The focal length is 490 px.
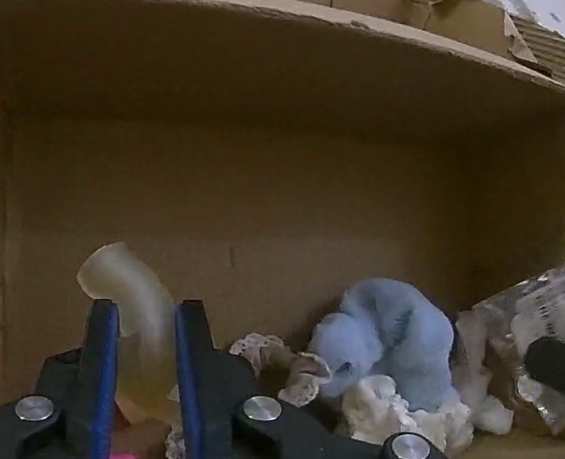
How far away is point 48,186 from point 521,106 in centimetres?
24.3

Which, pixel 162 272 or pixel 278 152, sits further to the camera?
pixel 278 152

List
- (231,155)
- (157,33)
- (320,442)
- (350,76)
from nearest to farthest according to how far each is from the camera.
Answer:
(320,442) < (157,33) < (350,76) < (231,155)

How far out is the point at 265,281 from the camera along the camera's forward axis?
0.243 m

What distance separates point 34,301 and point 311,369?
0.410ft

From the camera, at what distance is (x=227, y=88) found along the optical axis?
19.8 cm

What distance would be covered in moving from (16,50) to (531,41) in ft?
0.926

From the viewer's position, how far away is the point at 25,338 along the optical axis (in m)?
0.190

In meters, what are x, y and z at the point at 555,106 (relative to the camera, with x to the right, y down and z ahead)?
(0.154, -0.060, 0.234)

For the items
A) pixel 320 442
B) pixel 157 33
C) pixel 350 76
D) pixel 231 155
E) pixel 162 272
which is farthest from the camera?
pixel 231 155

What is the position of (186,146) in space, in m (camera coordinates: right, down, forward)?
(-0.047, -0.041, 0.235)

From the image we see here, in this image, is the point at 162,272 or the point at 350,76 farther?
the point at 162,272

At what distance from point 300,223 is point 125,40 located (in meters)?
0.137

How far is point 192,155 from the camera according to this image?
0.236 metres

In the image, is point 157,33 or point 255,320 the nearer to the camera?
point 157,33

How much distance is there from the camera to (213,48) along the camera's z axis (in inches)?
6.38

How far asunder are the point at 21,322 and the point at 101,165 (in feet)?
0.270

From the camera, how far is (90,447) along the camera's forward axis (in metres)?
0.069

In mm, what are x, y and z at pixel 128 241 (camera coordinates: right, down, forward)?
(-70, 6, 217)

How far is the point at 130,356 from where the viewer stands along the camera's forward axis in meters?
0.123

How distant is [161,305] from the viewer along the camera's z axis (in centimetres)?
13.0

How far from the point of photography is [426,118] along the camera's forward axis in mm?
251

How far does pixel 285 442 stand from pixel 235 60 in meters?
0.138
